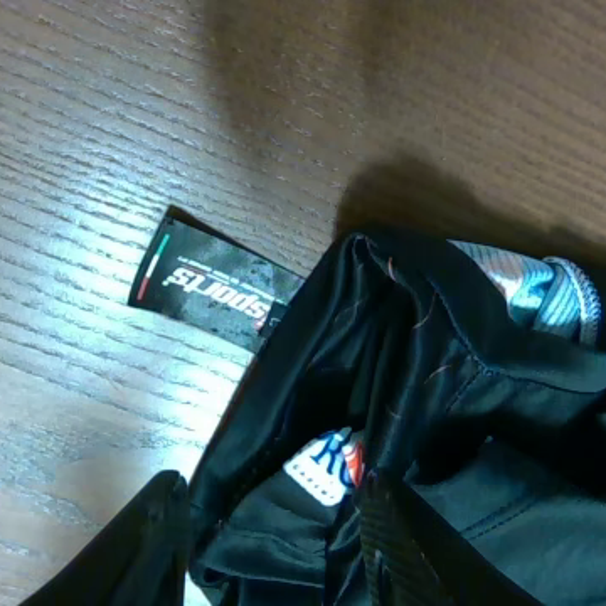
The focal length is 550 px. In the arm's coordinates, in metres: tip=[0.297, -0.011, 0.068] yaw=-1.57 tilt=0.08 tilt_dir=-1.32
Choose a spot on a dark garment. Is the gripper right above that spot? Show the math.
Dark garment: pixel (576, 398)
Spot straight below the gripper: (254, 302)
Offset right in the image ~ 0.095 m
Offset up in the image ~ -0.022 m
Image right, in the arm's axes = (cos(yaw), sin(yaw)) = (cos(-1.57), sin(-1.57)) = (0.001, -1.000)
Image up, in the arm's axes = (-sin(yaw), cos(yaw)) = (1.000, 0.001)
Move = offset right * image right + offset up * image up = 0.095 * (0.001, -1.000) + (-0.022) * (1.000, 0.001) = (-0.022, -0.095) m
New position = tip + move = (0.297, -0.011) + (-0.022, -0.095) = (0.275, -0.106) m
Length of the move = sqrt((-0.022)**2 + (-0.095)**2) = 0.098 m
Lined up (within 0.02 m)? 0.098 >= 0.02, so no
